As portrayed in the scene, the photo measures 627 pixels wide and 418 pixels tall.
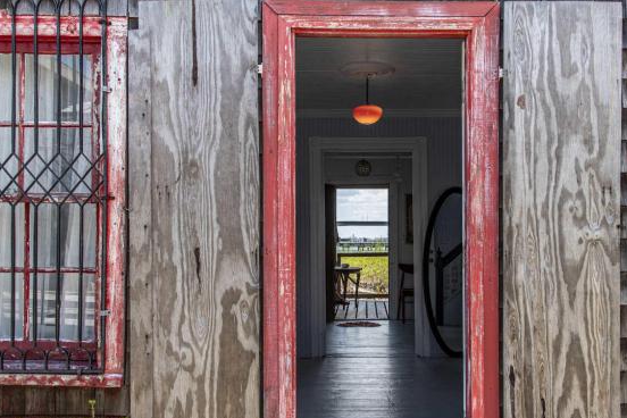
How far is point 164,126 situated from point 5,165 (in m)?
0.64

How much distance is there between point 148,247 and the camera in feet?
8.20

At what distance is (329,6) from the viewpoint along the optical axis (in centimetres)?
255

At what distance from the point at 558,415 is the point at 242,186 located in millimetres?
1449

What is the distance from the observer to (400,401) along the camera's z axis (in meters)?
4.17

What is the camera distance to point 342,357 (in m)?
5.80

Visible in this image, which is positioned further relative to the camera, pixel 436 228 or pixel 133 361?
pixel 436 228

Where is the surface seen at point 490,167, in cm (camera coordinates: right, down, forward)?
(67, -16, 249)

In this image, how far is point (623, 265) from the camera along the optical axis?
2.49m

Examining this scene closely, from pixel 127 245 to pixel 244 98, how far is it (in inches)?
27.8

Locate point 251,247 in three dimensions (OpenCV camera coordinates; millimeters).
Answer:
(-226, 142, 2477)

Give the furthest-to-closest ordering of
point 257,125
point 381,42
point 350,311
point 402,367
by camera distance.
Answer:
point 350,311, point 402,367, point 381,42, point 257,125

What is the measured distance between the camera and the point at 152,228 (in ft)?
8.21

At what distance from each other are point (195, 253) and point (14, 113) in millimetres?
885

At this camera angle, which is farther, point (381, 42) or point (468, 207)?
point (381, 42)

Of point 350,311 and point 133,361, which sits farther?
point 350,311

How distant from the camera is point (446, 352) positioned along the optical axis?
5.64m

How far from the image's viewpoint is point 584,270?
2.41 m

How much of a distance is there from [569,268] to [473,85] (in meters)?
0.78

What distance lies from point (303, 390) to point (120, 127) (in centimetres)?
259

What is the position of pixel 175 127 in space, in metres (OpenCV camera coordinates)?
(-0.50, -0.30, 2.50)

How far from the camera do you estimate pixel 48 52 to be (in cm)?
267

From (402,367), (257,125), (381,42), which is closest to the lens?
(257,125)
